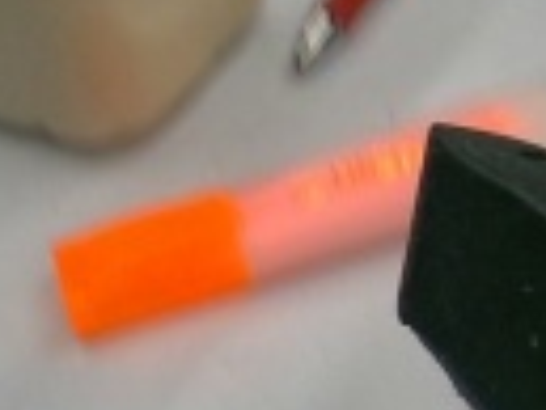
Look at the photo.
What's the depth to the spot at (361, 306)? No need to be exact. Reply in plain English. 0.20 m or so.
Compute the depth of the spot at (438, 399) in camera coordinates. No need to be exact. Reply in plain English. Its depth is about 0.18 m.
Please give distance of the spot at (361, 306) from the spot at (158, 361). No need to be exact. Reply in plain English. The distance is about 0.04 m.
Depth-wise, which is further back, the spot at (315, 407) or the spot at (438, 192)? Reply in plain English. My answer is the spot at (315, 407).
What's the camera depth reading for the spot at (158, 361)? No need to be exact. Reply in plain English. Estimated at 0.19 m.
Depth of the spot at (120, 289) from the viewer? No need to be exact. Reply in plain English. Its depth is about 0.19 m.
